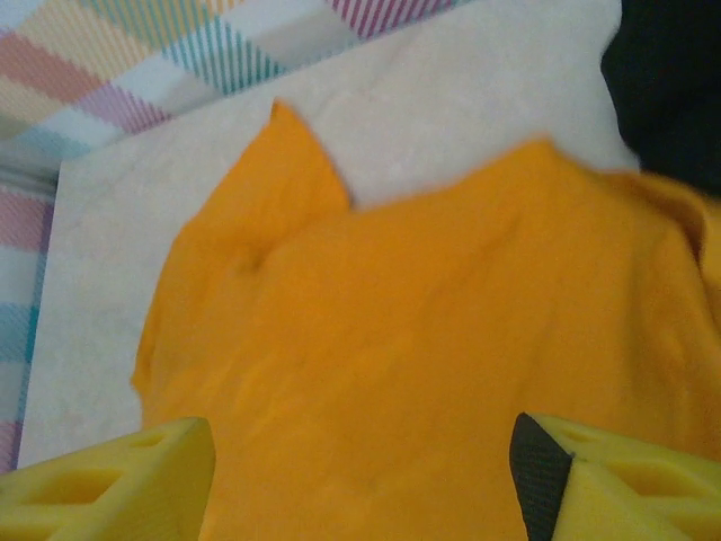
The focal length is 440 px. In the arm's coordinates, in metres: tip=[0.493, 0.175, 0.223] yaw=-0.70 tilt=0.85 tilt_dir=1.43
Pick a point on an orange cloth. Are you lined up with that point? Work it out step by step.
Orange cloth: at (362, 354)
Where the gripper would land, going straight down: (537, 397)
Offset right in the picture ~ -0.118 m
Offset up in the picture ~ 0.029 m
Picture right, in the arm's axes = (cos(yaw), sin(yaw)) = (cos(-0.70), sin(-0.70)) = (0.765, -0.644)
Picture up, in the arm's axes = (-sin(yaw), cos(yaw)) = (0.644, 0.765)
Move = offset right * picture right + offset up * picture up = -0.118 * (0.765, -0.644) + 0.029 * (0.644, 0.765) = (-0.072, 0.098) m
New position = tip + move = (0.493, 0.175) + (-0.072, 0.098) = (0.421, 0.273) m
Distance to move = sqrt((-0.072)**2 + 0.098**2) = 0.122 m
Lined up (within 0.02 m)? 0.122 >= 0.02, so no
